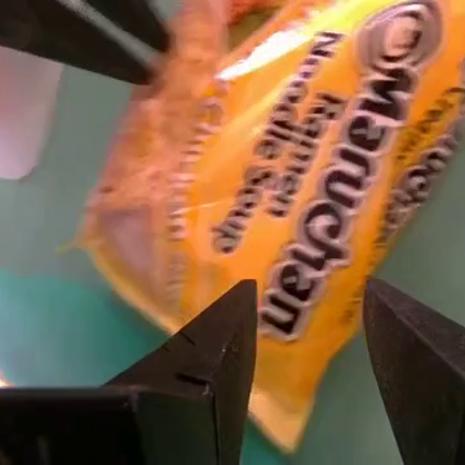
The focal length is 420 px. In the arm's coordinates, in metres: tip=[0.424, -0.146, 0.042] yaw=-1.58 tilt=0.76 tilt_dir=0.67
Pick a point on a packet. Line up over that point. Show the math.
Packet: at (309, 194)
Going straight down, the gripper lands at: (337, 305)
Error right in the picture ≈ -0.004 m
Error up in the picture ≈ 0.031 m
Picture right, in the arm's axes = (cos(yaw), sin(yaw)) = (cos(-1.58), sin(-1.58)) = (-0.009, -1.000)
Picture up, in the arm's axes = (-sin(yaw), cos(yaw)) = (1.000, -0.009)
Move = error right · picture right + error up · picture up = -0.004 · (-0.009, -1.000) + 0.031 · (1.000, -0.009) = (0.031, 0.004) m
Target = tip + move = (0.424, -0.146) + (0.031, 0.004) = (0.455, -0.142) m
Length of the move = √(0.031² + 0.004²) = 0.031 m
Lined up before the move (within 0.02 m)? 0.031 ≥ 0.02, so no
